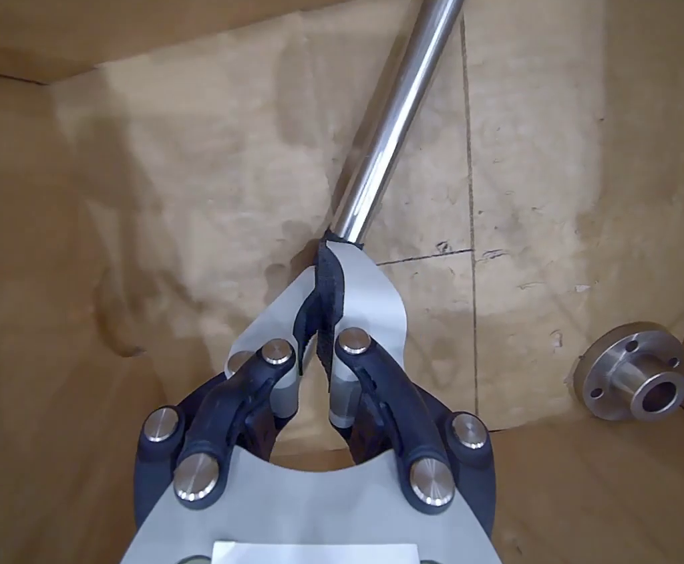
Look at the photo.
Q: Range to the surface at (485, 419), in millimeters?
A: I'd say 185 mm.
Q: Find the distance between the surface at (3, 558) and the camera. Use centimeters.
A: It's 9.0 cm away.
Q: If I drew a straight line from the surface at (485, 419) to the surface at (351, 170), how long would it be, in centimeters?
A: Around 15.6 cm, point to point.
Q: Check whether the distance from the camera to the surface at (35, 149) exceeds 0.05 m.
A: Yes.
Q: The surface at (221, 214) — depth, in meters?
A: I'd estimate 0.142 m.
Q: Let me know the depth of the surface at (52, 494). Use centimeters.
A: Roughly 11.3 cm from the viewpoint.
